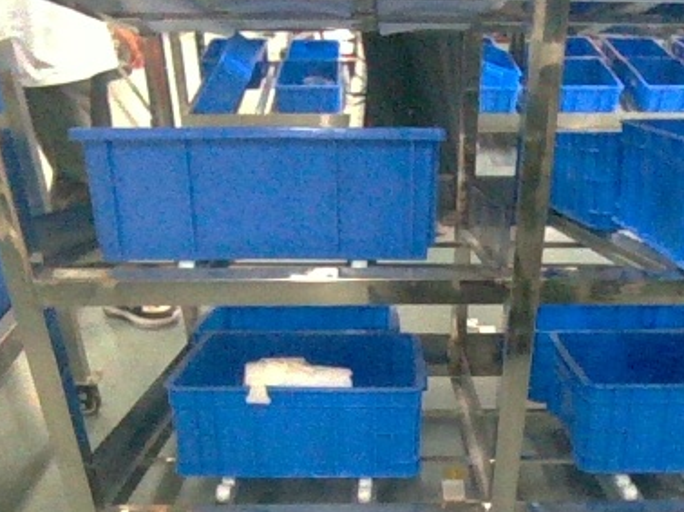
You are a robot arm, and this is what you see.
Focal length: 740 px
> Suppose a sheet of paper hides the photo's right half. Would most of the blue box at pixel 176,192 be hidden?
no
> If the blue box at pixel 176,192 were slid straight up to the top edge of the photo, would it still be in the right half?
no
